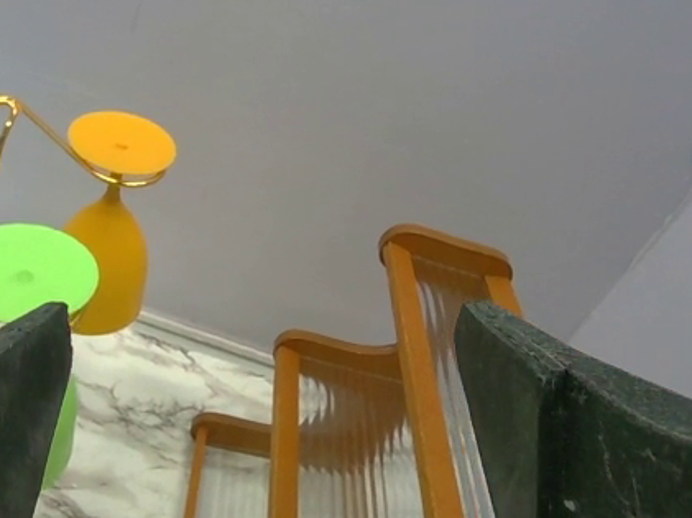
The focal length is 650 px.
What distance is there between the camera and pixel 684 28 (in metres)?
0.543

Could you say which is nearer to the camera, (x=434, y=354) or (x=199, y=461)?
(x=434, y=354)

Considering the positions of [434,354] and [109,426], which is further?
[109,426]

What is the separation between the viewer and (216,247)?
695mm

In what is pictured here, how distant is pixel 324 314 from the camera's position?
0.743m

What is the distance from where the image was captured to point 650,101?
58.0 cm

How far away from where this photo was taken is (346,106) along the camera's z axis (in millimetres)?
594

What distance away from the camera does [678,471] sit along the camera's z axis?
7.1 centimetres

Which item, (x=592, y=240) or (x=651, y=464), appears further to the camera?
(x=592, y=240)

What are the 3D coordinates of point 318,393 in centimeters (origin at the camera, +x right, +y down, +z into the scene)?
(-2.5, 11.7, 56.8)

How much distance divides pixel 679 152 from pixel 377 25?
30.0cm

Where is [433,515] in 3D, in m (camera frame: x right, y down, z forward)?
(0.042, 0.124, 0.323)

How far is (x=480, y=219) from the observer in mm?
659

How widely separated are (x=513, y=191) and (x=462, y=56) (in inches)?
5.77

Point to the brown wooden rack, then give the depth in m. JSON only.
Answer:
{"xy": [410, 329], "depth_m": 0.425}

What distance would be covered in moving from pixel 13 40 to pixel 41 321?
554 millimetres

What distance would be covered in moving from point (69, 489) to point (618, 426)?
573mm

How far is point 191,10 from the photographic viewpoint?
550 mm
